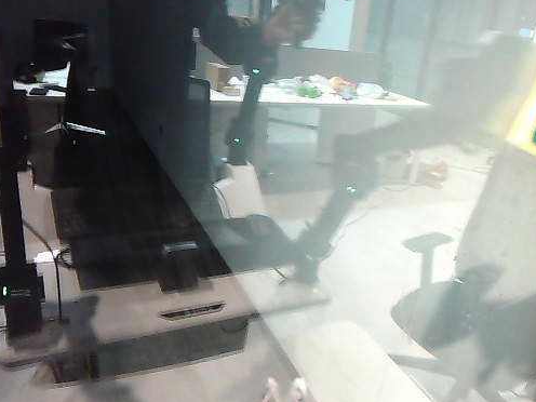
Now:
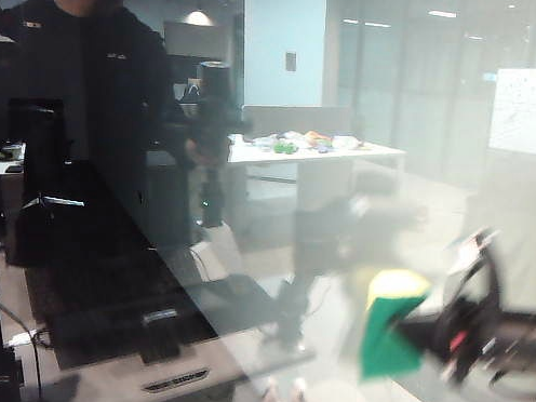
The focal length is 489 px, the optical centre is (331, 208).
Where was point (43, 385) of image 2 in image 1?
[63, 302]
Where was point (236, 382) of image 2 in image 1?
[249, 318]
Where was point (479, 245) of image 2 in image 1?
moved
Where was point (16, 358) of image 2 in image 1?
[38, 274]
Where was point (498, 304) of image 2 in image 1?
moved
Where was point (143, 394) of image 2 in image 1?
[159, 320]
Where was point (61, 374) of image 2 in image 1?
[80, 294]
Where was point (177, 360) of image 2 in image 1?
[194, 291]
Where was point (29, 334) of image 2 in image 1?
[52, 253]
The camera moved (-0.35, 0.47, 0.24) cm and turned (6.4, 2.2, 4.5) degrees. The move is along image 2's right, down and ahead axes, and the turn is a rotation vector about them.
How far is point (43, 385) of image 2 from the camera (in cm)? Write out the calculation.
In image 1: (63, 302)
Lens distortion: small
Without the rotation = (63, 302) rotated by (-6.4, -2.2, -4.5) degrees = (40, 386)
Disparity in x = 40 − 43 = -3 px, too small to triangulate
Depth ≈ 105.3 cm
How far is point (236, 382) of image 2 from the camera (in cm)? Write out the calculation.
In image 1: (249, 318)
Lens distortion: small
Without the rotation = (249, 318) rotated by (-6.4, -2.2, -4.5) degrees = (238, 385)
Disparity in y = 385 − 382 = 3 px, too small to triangulate
Depth ≈ 112.4 cm
